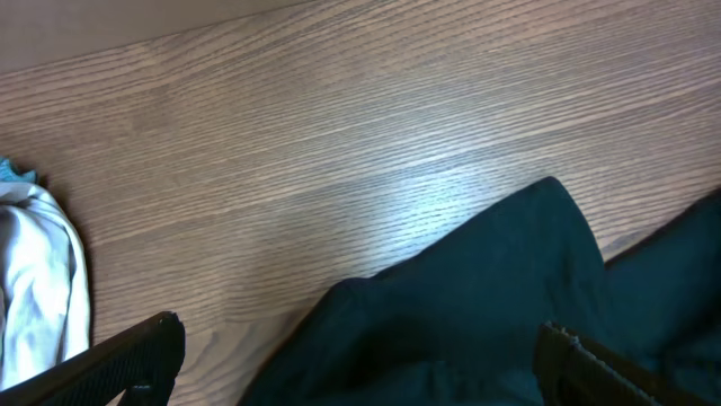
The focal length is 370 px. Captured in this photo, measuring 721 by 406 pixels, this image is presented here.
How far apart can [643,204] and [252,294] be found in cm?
31.5

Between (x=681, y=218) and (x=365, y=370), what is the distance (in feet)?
0.888

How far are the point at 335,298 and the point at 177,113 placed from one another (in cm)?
20.3

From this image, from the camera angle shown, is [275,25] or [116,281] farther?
[275,25]

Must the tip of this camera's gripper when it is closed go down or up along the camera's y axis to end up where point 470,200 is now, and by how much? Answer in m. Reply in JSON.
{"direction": "up", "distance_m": 0.037}

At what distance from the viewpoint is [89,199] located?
300mm

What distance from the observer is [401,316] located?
274 mm

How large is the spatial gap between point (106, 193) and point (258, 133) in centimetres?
13.5

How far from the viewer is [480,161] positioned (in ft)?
0.963

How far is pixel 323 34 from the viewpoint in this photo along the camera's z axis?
0.312 meters

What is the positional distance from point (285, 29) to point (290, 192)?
14.2cm

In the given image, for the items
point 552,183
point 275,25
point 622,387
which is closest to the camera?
point 622,387

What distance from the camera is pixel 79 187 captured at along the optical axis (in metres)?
0.301

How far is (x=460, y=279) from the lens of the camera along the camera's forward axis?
27.4 centimetres

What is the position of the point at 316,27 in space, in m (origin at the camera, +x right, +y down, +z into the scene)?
(-0.039, -0.152, 0.313)

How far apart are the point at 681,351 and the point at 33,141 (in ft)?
1.770

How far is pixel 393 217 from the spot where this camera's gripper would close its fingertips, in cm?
19.8

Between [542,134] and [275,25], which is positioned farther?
[275,25]

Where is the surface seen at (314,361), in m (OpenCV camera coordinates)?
(-0.034, 0.113, 0.263)

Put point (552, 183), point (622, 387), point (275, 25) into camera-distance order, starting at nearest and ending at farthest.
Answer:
1. point (622, 387)
2. point (552, 183)
3. point (275, 25)

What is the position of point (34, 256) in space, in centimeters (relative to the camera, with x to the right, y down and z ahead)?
(-23.3, 3.7, 25.7)

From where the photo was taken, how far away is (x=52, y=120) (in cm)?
31.0

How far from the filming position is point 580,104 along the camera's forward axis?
29.7 cm

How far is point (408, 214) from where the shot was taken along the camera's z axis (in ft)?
0.950

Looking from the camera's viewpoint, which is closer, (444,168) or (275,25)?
(444,168)

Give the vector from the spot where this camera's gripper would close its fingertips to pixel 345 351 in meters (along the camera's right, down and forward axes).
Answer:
(-0.011, 0.073, 0.171)

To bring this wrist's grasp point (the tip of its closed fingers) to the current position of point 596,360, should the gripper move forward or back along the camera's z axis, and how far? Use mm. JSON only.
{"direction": "back", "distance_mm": 24}
